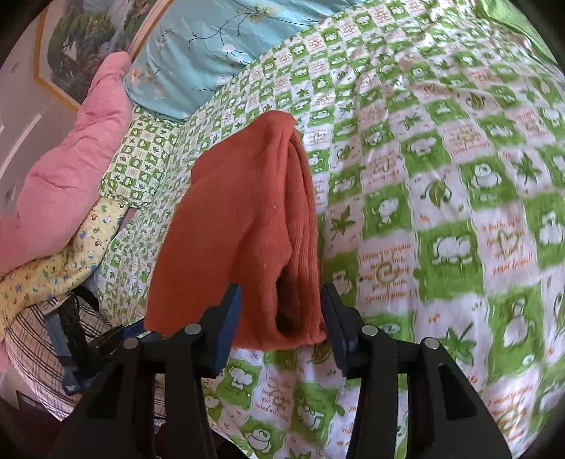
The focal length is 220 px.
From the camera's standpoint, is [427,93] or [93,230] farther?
[93,230]

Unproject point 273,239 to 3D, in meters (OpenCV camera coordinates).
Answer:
(-0.005, 0.004, 0.154)

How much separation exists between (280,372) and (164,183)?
2.100 feet

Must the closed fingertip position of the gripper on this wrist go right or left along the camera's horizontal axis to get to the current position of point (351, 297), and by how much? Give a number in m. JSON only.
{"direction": "right", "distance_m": 0.045}

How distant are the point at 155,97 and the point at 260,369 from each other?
79.4cm

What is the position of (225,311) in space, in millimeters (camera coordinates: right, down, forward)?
(-24, 35, 90)

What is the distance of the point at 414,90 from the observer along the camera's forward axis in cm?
16.9

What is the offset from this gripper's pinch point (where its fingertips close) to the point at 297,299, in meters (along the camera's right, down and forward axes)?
(0.010, 0.004, 0.002)

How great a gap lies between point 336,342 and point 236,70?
2.045 ft

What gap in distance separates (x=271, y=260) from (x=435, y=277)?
104 millimetres

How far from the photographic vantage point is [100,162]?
1.694ft

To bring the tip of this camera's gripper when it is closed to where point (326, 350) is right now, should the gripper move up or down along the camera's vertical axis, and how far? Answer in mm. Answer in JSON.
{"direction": "down", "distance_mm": 37}

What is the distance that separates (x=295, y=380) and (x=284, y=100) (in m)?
0.407

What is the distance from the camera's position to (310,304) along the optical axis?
0.126 metres

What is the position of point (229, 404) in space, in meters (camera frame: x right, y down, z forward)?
(-0.043, 0.146, 0.139)

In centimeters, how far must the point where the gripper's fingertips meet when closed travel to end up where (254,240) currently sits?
4.9

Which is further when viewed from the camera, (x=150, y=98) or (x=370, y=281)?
(x=150, y=98)

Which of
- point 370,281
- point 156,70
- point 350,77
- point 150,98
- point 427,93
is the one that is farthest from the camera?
point 150,98

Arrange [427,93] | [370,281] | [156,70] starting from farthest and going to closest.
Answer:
[156,70]
[427,93]
[370,281]

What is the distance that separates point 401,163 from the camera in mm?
147

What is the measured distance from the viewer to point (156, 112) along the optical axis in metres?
0.597

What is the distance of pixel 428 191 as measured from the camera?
0.119m

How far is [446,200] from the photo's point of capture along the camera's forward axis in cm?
10.7

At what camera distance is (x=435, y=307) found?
87 mm

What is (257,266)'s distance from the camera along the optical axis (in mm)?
149

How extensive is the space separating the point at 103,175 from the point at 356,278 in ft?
2.606

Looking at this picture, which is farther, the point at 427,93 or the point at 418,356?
the point at 427,93
